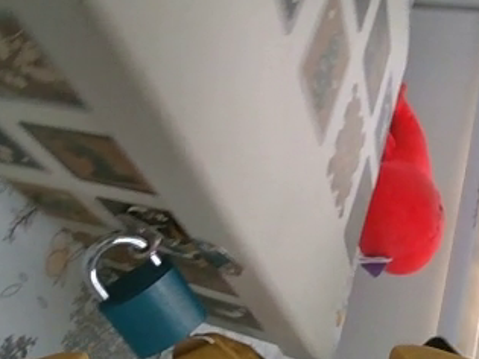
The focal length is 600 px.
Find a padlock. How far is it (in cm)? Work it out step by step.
Position in the image: (151, 306)
Opposite edges: (107, 318), (171, 264)
Apparent size = sqrt((171 - 107)^2 + (318 - 264)^2) = 84 px
Physical size: about 2.4 cm
Distance from the camera = focal length * physical size / apparent size = 600 * 2.4 / 84 = 17.1 cm
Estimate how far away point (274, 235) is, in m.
0.164
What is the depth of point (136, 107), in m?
0.103
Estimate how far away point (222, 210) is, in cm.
13.3
